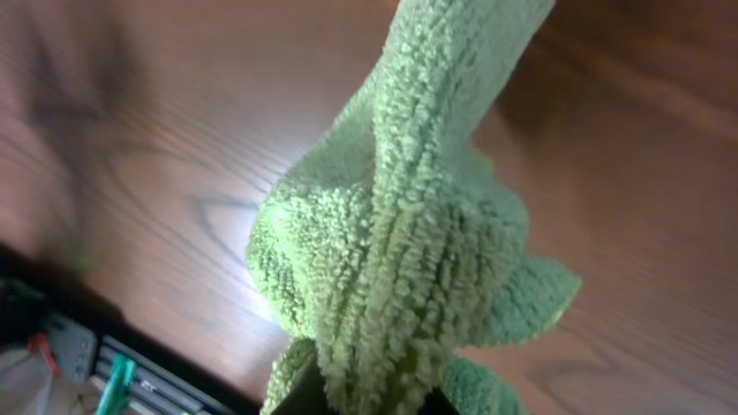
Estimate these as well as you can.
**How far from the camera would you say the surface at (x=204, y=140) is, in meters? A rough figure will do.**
0.33 m

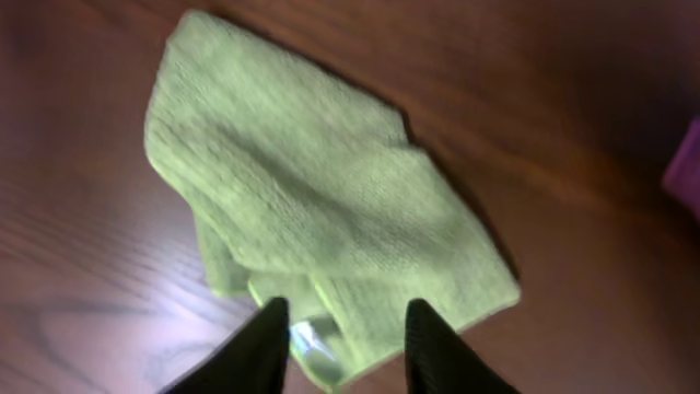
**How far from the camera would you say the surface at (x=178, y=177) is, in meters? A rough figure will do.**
0.24 m

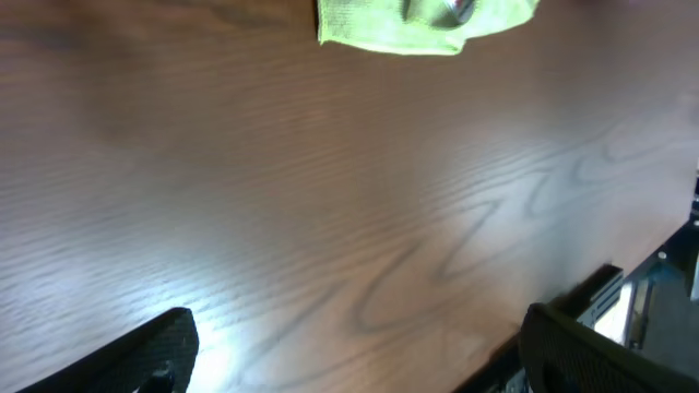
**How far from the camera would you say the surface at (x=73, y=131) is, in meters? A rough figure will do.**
0.16 m

